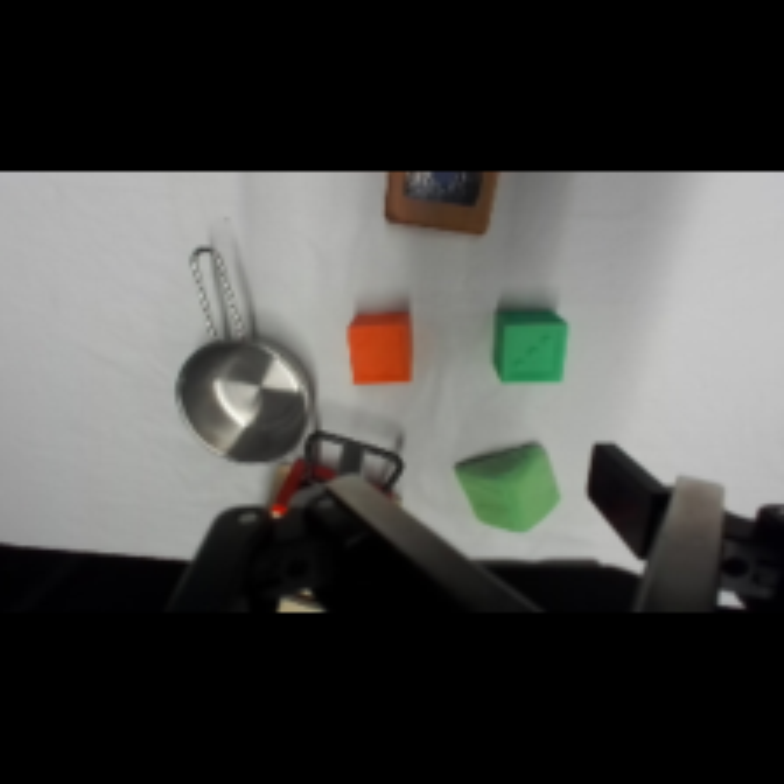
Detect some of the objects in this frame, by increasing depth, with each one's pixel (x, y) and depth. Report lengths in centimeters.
brown wooden frame: [397, 204], 36.7 cm
green cube: [530, 344], 37.7 cm
orange cube: [379, 344], 39.0 cm
green cube: [512, 491], 44.5 cm
metal pan: [246, 397], 47.0 cm

